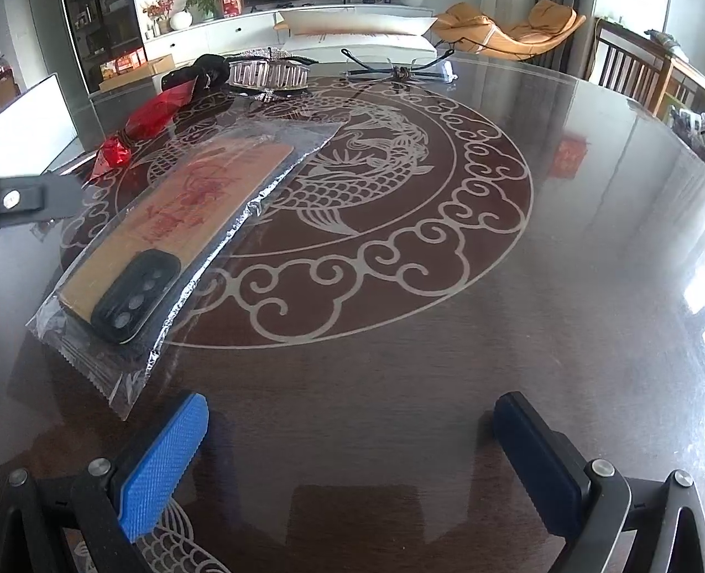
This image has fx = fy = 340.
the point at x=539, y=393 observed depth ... 11.2cm
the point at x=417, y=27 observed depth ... 38.2cm
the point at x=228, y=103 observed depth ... 28.9cm
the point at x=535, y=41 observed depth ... 136.9cm
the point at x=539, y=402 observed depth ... 11.0cm
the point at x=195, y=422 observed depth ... 9.8cm
